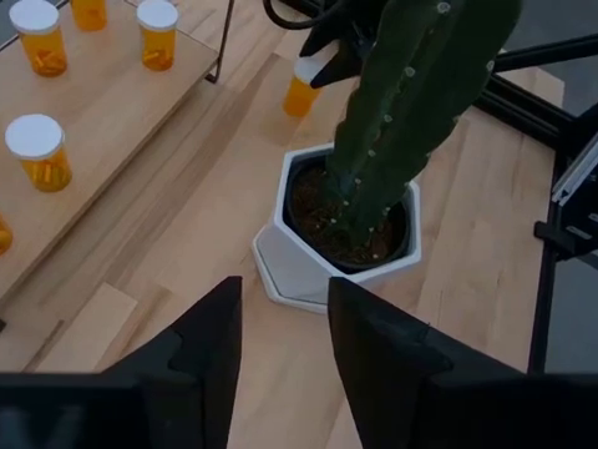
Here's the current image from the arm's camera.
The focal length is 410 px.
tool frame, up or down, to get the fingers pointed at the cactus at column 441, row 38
Move up.
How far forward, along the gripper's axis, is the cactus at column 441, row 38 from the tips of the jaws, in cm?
11.4 cm along the approach axis.
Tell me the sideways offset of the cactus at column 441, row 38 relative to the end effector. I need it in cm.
Something like 7.9 cm right.
